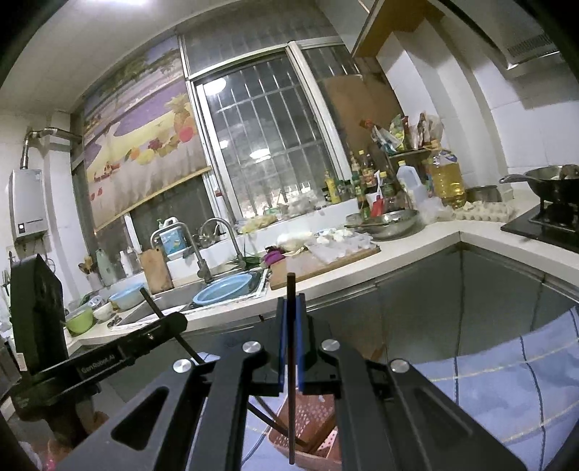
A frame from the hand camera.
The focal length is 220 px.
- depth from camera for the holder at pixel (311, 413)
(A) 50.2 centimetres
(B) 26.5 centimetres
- (B)
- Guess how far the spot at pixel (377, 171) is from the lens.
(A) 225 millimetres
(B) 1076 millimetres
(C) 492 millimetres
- (B)
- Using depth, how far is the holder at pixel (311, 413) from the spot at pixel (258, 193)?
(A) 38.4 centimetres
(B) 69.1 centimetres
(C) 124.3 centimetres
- (C)
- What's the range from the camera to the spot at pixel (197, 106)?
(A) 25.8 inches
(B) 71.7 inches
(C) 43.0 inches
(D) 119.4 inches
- (C)
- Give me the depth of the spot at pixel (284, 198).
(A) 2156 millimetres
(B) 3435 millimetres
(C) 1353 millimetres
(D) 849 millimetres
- (C)
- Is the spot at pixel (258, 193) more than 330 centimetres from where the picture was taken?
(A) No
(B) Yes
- (A)
